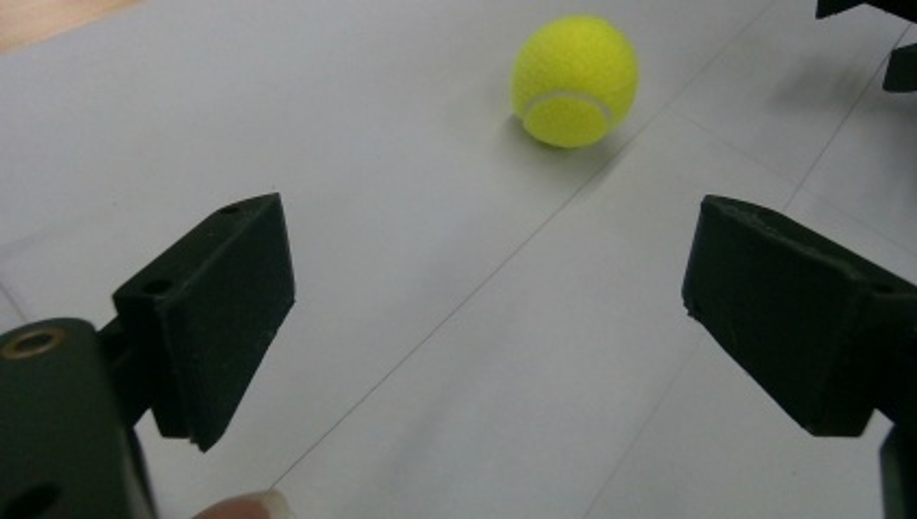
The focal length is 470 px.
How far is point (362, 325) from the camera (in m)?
0.204
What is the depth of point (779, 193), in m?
0.274
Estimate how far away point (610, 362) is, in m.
0.207
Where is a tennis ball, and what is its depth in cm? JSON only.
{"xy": [574, 74], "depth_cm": 22.3}
